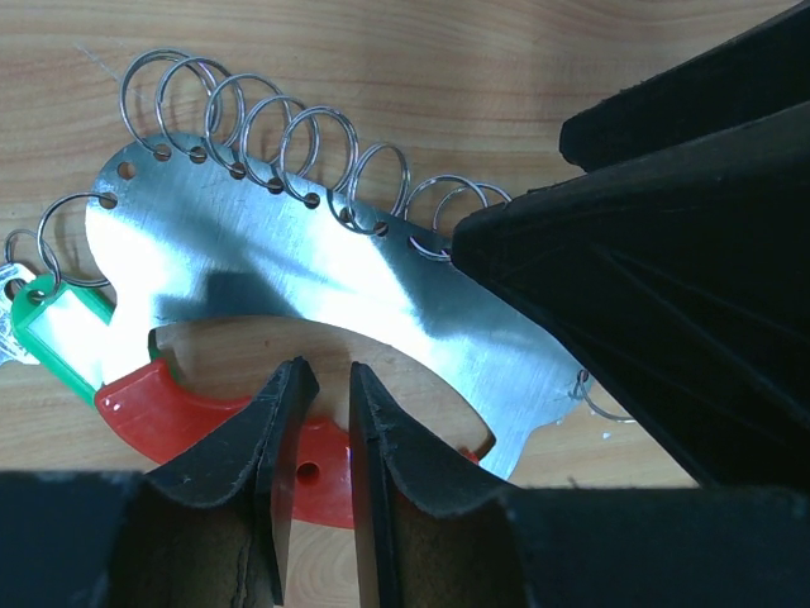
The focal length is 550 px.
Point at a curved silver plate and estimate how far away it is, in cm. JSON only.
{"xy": [211, 247], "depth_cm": 13.8}
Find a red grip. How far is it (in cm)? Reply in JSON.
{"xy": [158, 417], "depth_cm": 13.9}
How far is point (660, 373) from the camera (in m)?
0.098
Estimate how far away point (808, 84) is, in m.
0.103
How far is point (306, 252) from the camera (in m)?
0.144
